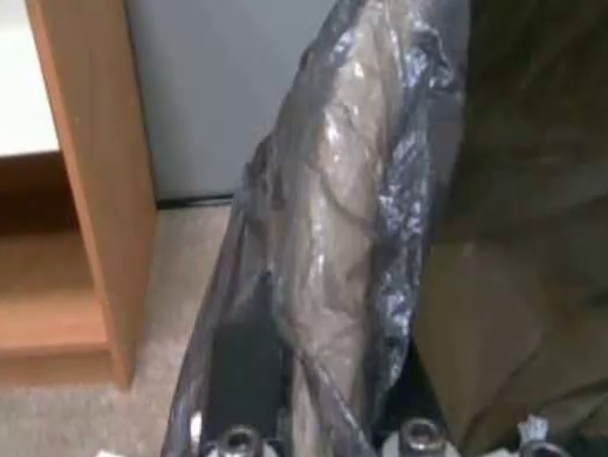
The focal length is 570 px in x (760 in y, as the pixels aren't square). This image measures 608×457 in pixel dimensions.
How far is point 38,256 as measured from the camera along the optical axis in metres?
0.834

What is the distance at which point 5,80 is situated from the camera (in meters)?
0.540

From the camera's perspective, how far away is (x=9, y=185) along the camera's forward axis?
94.7 cm

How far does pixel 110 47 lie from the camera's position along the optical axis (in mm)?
743

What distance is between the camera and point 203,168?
3.252 feet

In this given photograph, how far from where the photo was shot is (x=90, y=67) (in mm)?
651

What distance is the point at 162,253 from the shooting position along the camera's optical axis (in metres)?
0.936

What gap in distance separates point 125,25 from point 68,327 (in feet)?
1.099

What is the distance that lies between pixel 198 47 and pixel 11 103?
37.8 centimetres

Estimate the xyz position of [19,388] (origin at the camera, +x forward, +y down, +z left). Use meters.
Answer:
(0.755, 0.165, 0.393)

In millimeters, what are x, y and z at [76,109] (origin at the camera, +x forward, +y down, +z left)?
(595, -94, 239)

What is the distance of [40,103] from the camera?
558 millimetres

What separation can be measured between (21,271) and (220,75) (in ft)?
1.234

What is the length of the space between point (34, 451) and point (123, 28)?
1.478 ft

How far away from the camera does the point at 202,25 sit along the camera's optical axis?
0.875 metres

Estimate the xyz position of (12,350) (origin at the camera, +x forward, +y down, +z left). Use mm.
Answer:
(717, 120, 382)
